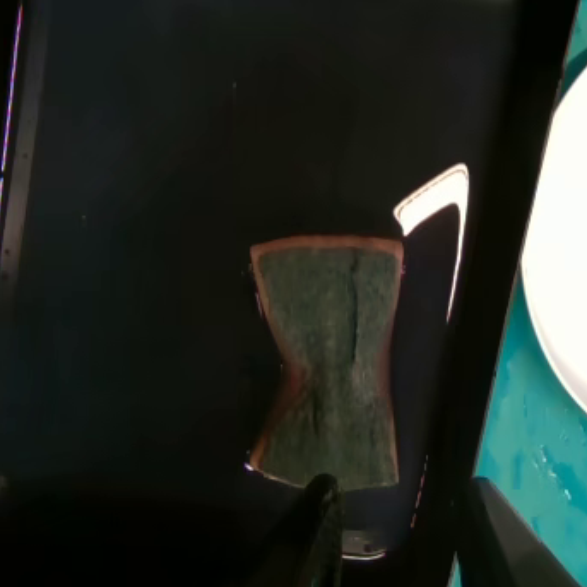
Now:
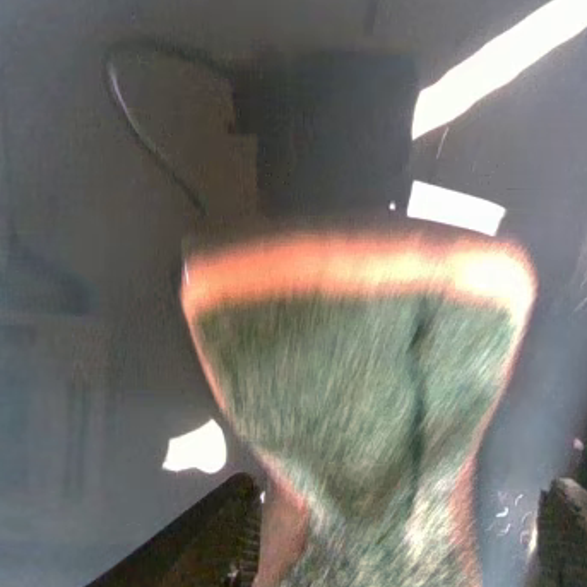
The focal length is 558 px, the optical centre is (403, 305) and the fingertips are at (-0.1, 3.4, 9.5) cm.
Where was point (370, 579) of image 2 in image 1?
[335, 397]
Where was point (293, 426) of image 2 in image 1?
[301, 311]
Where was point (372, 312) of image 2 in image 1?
[333, 253]
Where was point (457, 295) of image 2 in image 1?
[369, 248]
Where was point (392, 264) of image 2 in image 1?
[342, 240]
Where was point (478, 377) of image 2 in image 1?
[380, 287]
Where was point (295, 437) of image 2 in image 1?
[302, 316]
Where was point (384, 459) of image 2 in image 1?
[339, 323]
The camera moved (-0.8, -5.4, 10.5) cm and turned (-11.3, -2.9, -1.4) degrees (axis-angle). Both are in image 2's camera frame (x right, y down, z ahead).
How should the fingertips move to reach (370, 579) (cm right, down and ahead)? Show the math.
Same point in image 1: (335, 397)
Lens distortion: small
Without the rotation = (335, 397) rotated by (11.3, 2.9, 1.4) degrees = (363, 285)
Disparity in y = 285 − 579 = -294 px
Pixels from centre = 285 − 305 = -20 px
Depth = (focal length × move down − pixels from centre × move ahead) / disparity = (558 × (-5.4) − (-20) × 10.5) / (-294) = (-3013.2 − (-210)) / (-294) = -2803.2 / (-294) = 9.5 cm
Right of the camera = (x − centre x) × depth / focal length = (370 − 403) × 9.5 / 558 = -0.6 cm
Down from the camera = (y − centre y) × depth / focal length = (579 − 305) × 9.5 / 558 = 4.7 cm
From the fingertips = (right, down, depth) − fingertips = (-0.6, 4.7, 9.5) − (-0.1, 3.4, 9.5) = (-0.5, 1.3, 0.0) cm
Between the fingers? maybe
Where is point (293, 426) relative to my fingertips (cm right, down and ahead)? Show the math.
Same point in image 1: (301, 311)
Lens distortion: small
Without the rotation = (301, 311) rotated by (11.3, 2.9, 1.4) degrees = (330, 198)
Disparity in y = 198 − 426 = -228 px
Pixels from centre = 198 − 305 = -107 px
Depth = (focal length × move down − pixels from centre × move ahead) / disparity = (558 × (-5.4) − (-107) × 10.5) / (-228) = (-3013.2 − (-1123.5)) / (-228) = -1889.7 / (-228) = 8.3 cm
Right of the camera = (x − centre x) × depth / focal length = (293 − 403) × 8.3 / 558 = -1.6 cm
Down from the camera = (y − centre y) × depth / focal length = (426 − 305) × 8.3 / 558 = 1.8 cm
From the fingertips = (right, down, depth) − fingertips = (-1.6, 1.8, 8.3) − (-0.1, 3.4, 9.5) = (-1.5, -1.6, -1.2) cm
Between the fingers? no
